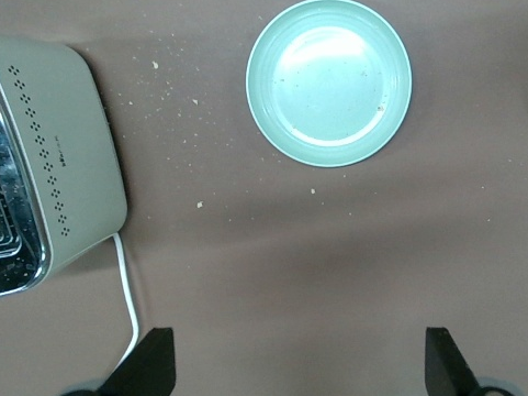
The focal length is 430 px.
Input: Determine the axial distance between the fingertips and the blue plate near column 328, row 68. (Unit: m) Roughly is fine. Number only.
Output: 0.37
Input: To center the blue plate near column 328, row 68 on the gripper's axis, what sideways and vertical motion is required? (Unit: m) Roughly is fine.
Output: right 0.01; up 0.16
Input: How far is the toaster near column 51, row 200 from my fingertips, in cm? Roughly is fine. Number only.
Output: 35
